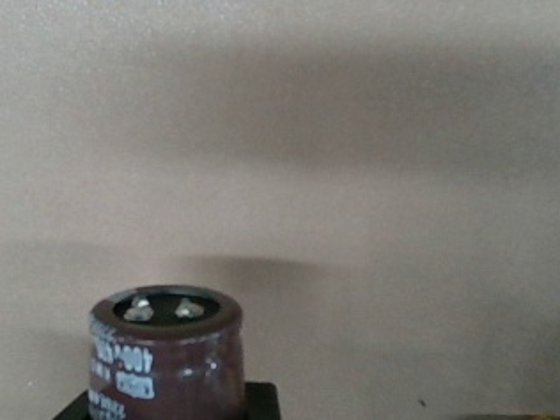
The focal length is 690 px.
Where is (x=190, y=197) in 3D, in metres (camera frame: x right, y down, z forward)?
(-0.024, -0.003, 0.178)

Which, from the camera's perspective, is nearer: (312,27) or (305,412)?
(312,27)

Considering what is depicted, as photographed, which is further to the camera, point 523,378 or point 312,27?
point 523,378

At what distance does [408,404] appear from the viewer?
190 millimetres

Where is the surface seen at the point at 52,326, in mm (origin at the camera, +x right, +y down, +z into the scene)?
(-63, 32, 187)

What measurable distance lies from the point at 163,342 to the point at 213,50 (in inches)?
3.13

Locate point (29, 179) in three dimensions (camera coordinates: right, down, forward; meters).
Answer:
(-0.067, -0.008, 0.177)

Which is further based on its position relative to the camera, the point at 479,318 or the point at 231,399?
the point at 479,318

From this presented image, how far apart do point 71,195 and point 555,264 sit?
126mm

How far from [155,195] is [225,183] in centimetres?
1.9

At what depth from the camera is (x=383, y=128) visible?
173 mm

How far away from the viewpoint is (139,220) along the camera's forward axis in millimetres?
179

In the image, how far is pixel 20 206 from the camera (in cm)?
17.9

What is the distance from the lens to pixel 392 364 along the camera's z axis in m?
0.19

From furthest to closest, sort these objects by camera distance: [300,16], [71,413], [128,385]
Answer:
[300,16]
[71,413]
[128,385]

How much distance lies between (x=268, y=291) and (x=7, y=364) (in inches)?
3.04

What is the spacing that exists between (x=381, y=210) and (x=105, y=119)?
7.4 centimetres

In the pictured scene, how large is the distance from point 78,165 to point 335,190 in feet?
0.22

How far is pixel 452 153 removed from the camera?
175 millimetres

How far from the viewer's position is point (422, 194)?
17.7cm

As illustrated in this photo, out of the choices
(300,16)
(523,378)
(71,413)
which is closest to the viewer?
(71,413)

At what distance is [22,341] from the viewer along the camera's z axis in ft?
0.62

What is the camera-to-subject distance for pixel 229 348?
129mm
